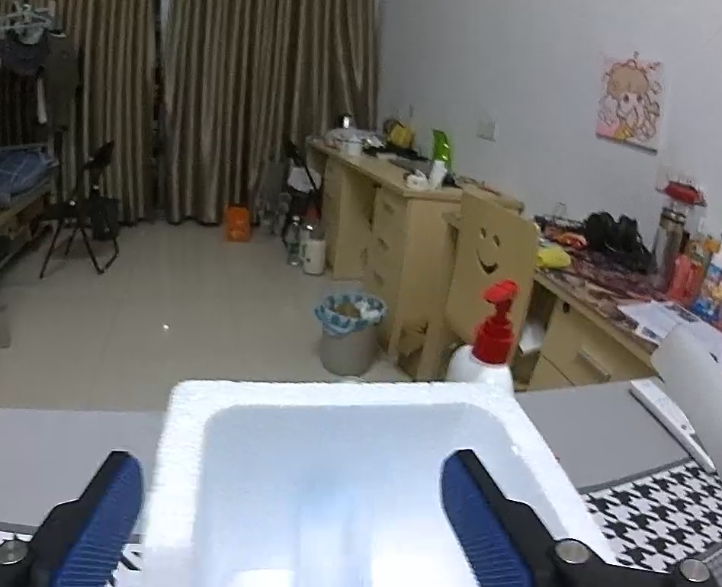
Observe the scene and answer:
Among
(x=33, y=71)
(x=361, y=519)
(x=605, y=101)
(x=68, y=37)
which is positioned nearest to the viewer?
(x=361, y=519)

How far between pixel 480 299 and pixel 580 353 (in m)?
0.381

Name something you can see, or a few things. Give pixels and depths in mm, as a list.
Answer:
- white foam box (325, 394): 221 mm

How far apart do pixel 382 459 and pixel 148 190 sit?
3.736m

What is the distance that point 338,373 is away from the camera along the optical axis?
187.1cm

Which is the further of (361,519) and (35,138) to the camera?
(35,138)

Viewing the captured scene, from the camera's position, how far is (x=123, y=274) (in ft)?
8.277

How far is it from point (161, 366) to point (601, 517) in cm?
171.7

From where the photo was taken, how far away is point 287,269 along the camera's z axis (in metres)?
2.872

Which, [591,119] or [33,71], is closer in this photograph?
[591,119]

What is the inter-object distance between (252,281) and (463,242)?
5.132 ft

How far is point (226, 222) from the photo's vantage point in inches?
127.58

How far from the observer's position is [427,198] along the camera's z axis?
5.778 ft

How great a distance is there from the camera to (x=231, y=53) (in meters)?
3.149

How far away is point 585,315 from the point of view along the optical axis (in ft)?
2.956

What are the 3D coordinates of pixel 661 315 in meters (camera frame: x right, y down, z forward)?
(0.678, 0.035, 0.896)

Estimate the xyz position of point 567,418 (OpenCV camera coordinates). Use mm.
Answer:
(250, 142, 508)

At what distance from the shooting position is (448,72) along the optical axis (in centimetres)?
249.7
